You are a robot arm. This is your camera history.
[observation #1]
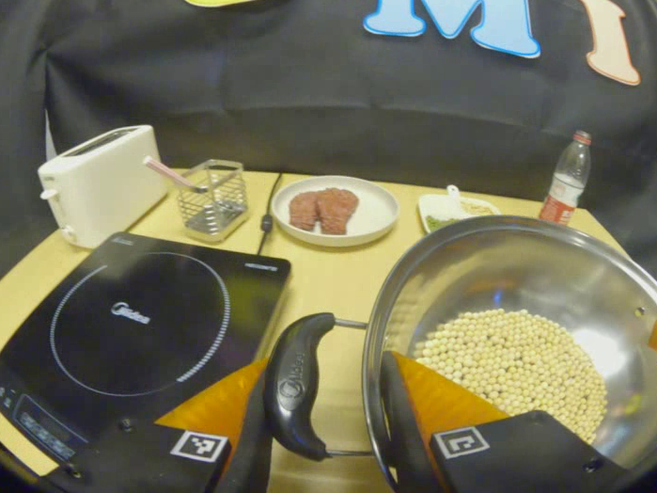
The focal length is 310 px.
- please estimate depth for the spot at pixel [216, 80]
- 54.0 cm.
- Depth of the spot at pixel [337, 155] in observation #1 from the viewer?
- 62.8 cm.
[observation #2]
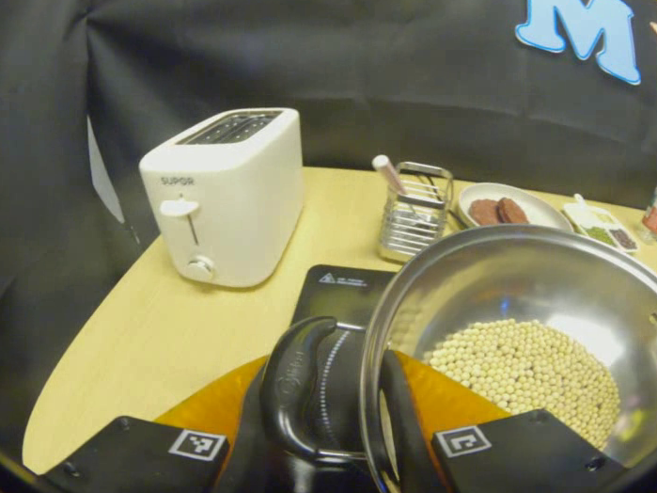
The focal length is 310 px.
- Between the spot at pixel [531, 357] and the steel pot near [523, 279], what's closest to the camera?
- The spot at pixel [531, 357].
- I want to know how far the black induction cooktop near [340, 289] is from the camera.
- 28.4 cm.
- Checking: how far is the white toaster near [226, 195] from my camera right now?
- 26.2 cm.
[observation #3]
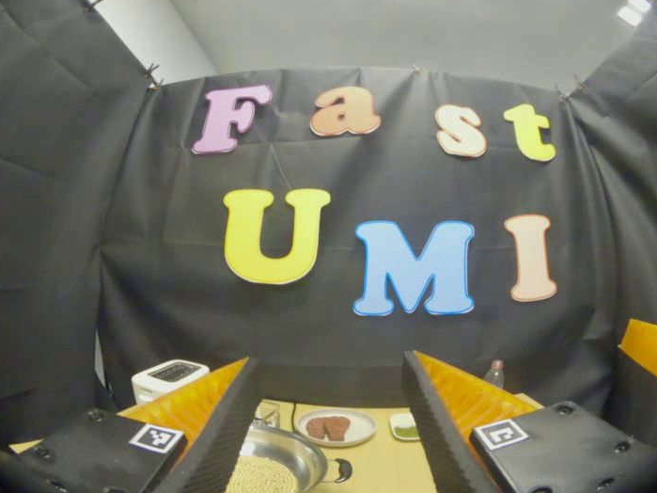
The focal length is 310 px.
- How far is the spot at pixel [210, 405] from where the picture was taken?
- 10.1 cm.
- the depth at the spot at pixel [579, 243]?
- 82.1 cm.
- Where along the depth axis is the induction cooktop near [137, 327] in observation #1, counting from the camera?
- 25.1 cm.
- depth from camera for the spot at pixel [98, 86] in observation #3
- 78.5 cm.
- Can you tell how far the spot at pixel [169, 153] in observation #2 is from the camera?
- 26.5 cm.
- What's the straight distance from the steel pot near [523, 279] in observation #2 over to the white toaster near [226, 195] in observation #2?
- 28.7 cm.
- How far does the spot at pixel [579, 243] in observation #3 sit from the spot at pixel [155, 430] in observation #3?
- 123.5 cm.
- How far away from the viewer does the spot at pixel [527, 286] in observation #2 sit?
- 23.4 cm.
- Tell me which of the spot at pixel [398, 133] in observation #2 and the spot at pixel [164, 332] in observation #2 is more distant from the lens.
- The spot at pixel [398, 133] in observation #2.
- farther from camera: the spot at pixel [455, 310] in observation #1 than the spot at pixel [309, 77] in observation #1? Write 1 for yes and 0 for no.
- 0
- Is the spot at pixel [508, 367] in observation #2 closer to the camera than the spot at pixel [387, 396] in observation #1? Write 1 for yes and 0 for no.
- 0
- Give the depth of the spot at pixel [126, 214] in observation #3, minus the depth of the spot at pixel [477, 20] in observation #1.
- 64.0 cm.
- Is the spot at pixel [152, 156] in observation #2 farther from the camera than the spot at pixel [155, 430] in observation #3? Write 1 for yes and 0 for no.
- 1
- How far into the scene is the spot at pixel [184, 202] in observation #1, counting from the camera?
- 44.8 cm.
